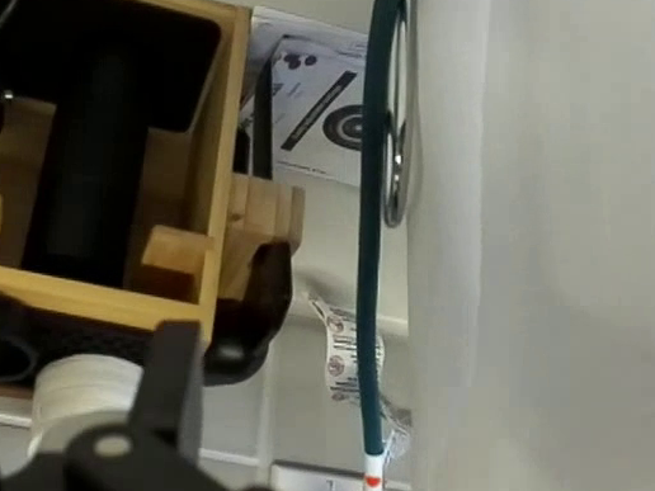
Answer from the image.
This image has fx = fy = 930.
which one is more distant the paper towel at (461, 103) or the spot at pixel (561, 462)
the paper towel at (461, 103)
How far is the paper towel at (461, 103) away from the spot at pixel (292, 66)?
10.0 inches
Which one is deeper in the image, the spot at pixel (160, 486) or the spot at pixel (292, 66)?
the spot at pixel (292, 66)
